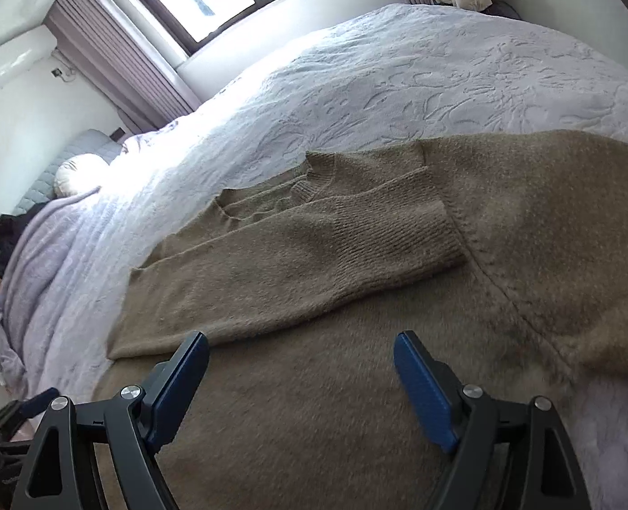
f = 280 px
How far off is the point at x=286, y=471 from the point at x=464, y=202 in centimeters? Just the number.
Answer:
16.6
How far off is the point at x=271, y=340 from the point at x=145, y=208 in centimeters? Just the number.
Answer:
55.7
How far off is the point at x=85, y=155 from the point at x=358, y=283 in centimeters? Just the number.
Answer:
175.4
Which is farther away in this picture, the point at x=358, y=283 or the point at x=90, y=197?
Answer:
point at x=90, y=197
